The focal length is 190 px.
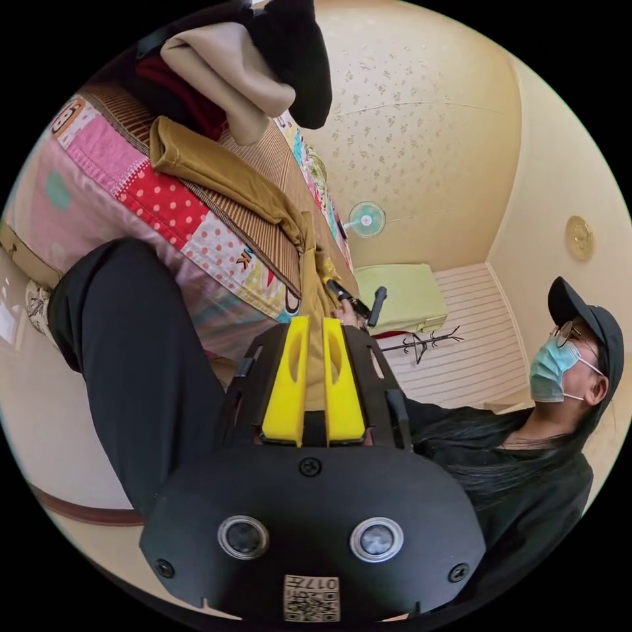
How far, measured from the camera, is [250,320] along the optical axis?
421 mm

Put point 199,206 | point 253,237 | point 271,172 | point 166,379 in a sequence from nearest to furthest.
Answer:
point 166,379, point 199,206, point 253,237, point 271,172

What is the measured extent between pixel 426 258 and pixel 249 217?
312.2 centimetres

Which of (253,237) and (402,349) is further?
(402,349)

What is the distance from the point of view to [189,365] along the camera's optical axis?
18.7cm

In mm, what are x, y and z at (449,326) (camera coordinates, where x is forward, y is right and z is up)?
(2590, 2086, -65)

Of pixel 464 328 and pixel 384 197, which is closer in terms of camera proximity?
pixel 384 197

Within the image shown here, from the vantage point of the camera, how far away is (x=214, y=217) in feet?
0.78

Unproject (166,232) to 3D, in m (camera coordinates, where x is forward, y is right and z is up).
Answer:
(0.186, -0.208, 0.123)

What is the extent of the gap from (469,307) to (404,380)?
1.68m

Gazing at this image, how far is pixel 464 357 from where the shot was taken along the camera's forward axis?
2.37 metres

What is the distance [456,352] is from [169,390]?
326.3 centimetres

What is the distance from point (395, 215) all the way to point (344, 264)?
49.09 inches

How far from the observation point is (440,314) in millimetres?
2407

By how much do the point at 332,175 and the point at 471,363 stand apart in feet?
10.41

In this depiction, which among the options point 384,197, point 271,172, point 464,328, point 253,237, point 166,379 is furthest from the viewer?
point 464,328

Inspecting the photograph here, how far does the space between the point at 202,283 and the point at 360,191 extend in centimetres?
210.4

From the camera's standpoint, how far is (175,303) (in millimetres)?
203

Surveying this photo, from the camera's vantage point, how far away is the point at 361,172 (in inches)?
60.33

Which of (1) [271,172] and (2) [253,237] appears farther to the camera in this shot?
(1) [271,172]

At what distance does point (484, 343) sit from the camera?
2311 mm

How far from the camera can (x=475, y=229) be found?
2059mm

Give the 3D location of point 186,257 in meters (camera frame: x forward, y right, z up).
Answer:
(0.229, -0.199, 0.098)
